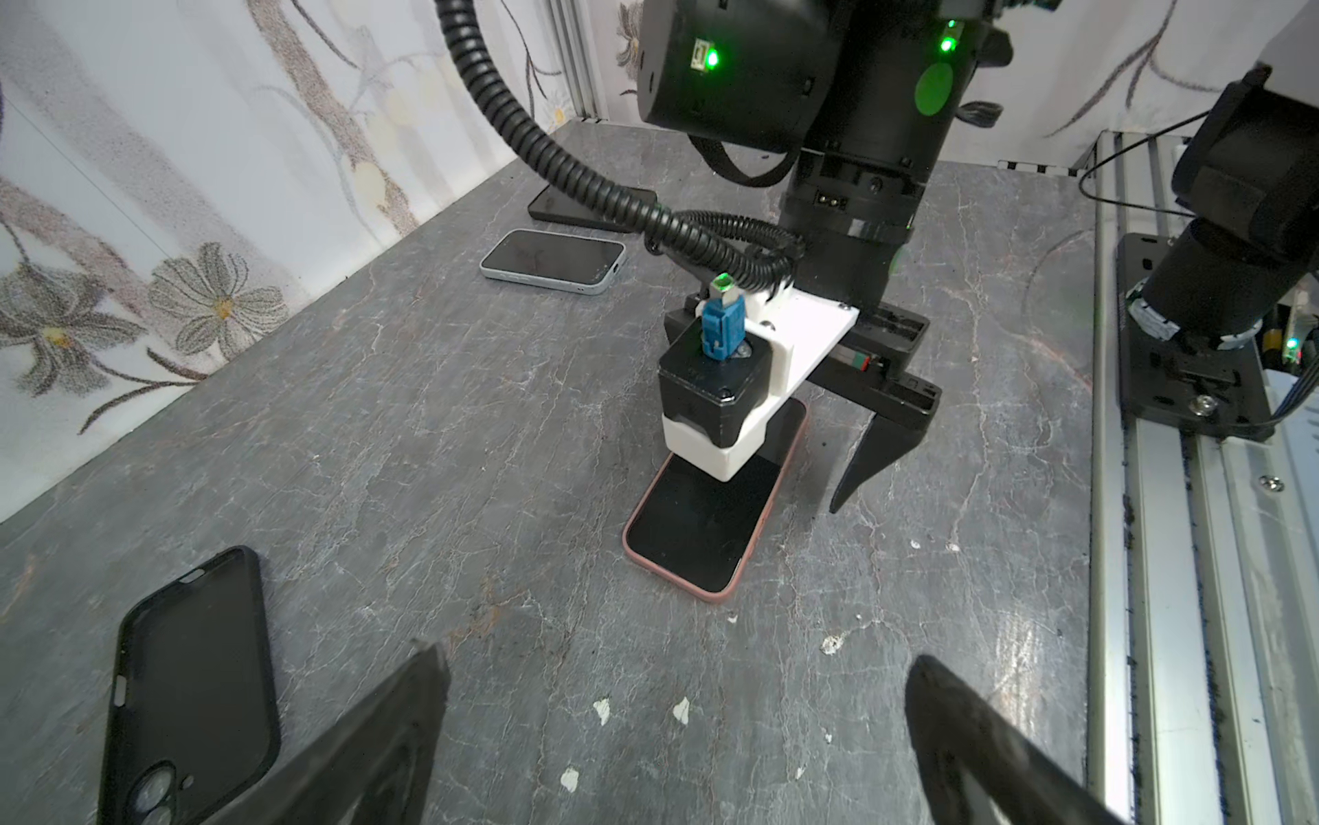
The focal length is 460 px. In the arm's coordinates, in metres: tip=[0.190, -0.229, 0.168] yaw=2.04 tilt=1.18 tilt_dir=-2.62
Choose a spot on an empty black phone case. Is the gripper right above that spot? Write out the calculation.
Empty black phone case: at (193, 679)
Spot straight below the gripper: (715, 765)
Error right in the image: about -0.302 m
Error up in the image: about 0.044 m
Image right, in the arm's axes = (cos(yaw), sin(yaw)) = (cos(2.04), sin(2.04)) = (-0.452, 0.892)
Image up, in the arm's axes = (-sin(yaw), cos(yaw)) = (-0.892, -0.452)
Move = error right * image right + error up * image up = -0.302 * (-0.452, 0.892) + 0.044 * (-0.892, -0.452) = (0.097, -0.289) m
New position = tip + move = (0.190, -0.229) + (0.097, -0.289) = (0.287, -0.518) m
Length of the move = sqrt(0.097^2 + (-0.289)^2) = 0.305 m
Lined up (within 0.02 m)? 0.305 >= 0.02, so no
